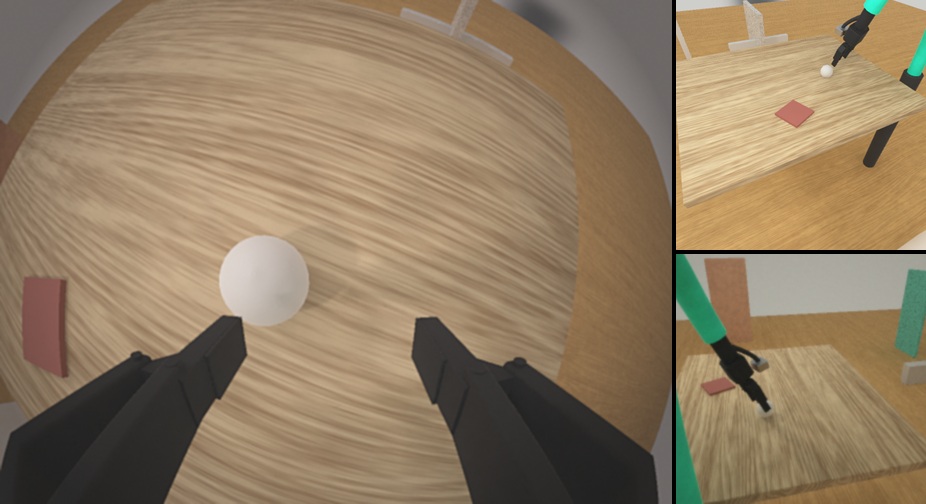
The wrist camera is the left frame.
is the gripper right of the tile Yes.
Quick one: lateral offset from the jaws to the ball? Left: 3.4 centimetres.
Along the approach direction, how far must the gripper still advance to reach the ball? 2.7 centimetres.
